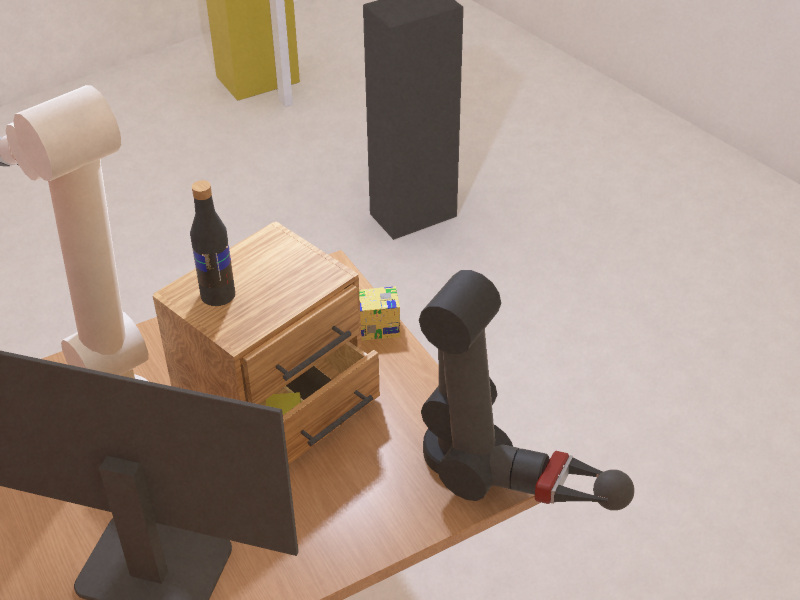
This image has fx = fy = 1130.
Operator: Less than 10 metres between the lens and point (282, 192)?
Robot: Yes.
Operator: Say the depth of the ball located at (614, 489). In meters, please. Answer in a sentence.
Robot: Its depth is about 1.82 metres.
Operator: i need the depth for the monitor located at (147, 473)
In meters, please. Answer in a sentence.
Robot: I'd say 1.67 metres.
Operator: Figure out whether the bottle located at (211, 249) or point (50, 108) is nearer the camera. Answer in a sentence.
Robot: It's point (50, 108).
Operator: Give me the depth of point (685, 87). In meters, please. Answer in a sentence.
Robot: It's 4.25 metres away.
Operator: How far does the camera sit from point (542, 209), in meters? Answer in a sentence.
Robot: I'd estimate 3.92 metres.
